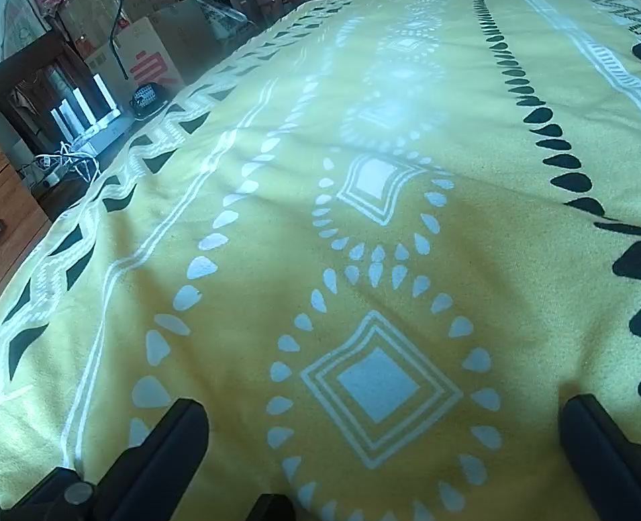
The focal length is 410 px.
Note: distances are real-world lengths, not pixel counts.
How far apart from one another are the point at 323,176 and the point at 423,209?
0.070 metres

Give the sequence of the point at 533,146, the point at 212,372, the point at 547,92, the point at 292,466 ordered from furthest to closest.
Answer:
the point at 547,92 > the point at 533,146 > the point at 212,372 > the point at 292,466

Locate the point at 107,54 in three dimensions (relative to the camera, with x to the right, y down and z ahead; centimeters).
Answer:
(-79.2, -74.6, 120.0)

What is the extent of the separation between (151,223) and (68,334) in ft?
0.312

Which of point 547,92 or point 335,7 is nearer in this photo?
point 547,92

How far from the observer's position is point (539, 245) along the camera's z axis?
0.119 metres

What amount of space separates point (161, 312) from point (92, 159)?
44.59 inches

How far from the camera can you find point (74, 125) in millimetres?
1148

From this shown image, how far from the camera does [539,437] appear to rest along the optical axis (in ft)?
0.276

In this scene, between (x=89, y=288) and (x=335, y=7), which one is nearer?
(x=89, y=288)

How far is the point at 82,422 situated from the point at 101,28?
1.541 metres

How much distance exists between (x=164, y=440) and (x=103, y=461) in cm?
7.9

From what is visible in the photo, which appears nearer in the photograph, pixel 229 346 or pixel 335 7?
pixel 229 346

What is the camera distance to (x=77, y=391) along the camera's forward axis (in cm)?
16.9

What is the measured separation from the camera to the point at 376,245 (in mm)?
155

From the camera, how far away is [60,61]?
1.215m

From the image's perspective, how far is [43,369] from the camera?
195 millimetres

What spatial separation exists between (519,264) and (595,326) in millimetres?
33

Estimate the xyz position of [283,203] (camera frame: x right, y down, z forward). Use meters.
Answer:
(-0.019, -0.029, 0.208)

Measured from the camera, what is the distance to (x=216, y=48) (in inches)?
58.94

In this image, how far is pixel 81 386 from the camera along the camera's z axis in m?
0.169

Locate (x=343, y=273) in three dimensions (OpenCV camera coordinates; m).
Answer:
(0.008, 0.005, 0.151)

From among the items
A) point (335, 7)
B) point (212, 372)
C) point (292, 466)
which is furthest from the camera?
point (335, 7)
